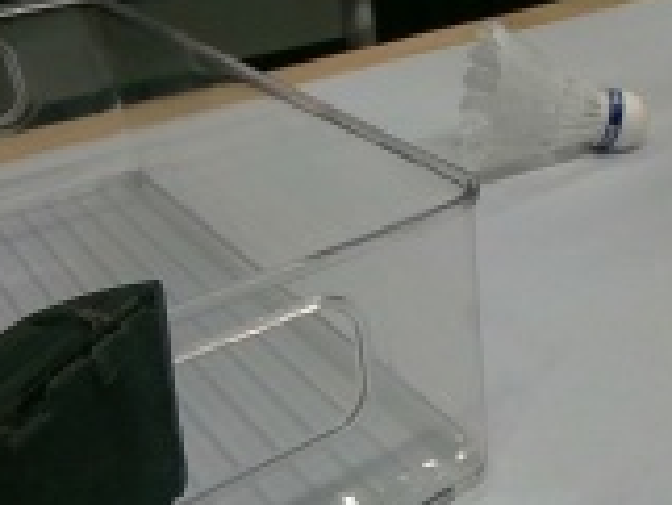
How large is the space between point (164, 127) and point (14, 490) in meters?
0.305

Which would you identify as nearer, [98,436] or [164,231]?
[98,436]

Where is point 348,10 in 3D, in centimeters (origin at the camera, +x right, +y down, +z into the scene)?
(3.8, -54.9, 212.2)

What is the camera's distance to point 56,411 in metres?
0.076

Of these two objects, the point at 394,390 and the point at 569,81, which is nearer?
the point at 394,390

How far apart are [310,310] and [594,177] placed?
224mm

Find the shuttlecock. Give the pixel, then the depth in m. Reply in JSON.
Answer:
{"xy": [540, 110], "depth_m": 0.367}

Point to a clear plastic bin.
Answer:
(469,306)

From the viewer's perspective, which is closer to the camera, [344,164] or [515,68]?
[344,164]

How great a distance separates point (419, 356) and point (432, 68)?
1.136 feet

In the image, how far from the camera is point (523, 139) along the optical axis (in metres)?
0.377

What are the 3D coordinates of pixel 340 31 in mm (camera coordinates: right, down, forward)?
(20, -505, 2142)

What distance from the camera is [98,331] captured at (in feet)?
0.277

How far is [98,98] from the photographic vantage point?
0.417m

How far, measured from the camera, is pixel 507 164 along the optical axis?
38.4 cm

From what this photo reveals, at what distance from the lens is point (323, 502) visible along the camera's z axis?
7.84 inches

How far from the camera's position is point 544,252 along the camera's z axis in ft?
1.044

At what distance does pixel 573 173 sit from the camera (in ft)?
1.222
